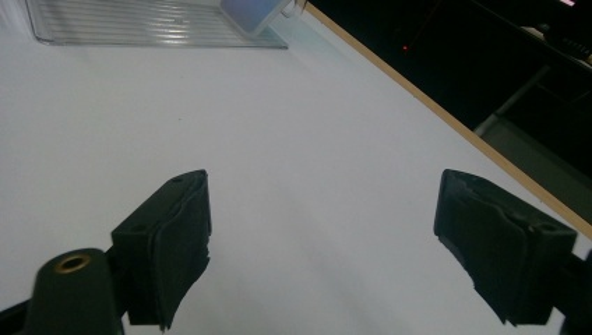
### Which is closer: pixel column 419, row 304, pixel column 390, row 46?
pixel column 419, row 304

### How far back from the lens is pixel column 471, row 317? Don't use digits.
twenty centimetres

### Is distance camera to pixel column 508, row 158 smaller than 300 centimetres? Yes or no?
yes

### How far from the camera would you say pixel column 109, row 239 is? Don't use digits.
fifteen centimetres

### Let me know the depth of pixel column 369, row 274. Don't use digits.
nineteen centimetres

### So is pixel column 425, row 176 further from the camera than 10 centimetres, would you say? Yes or no?
yes

### What's the straight distance from pixel column 508, row 158 over to pixel column 369, row 274? Don't use digits.
one hundred seventy centimetres

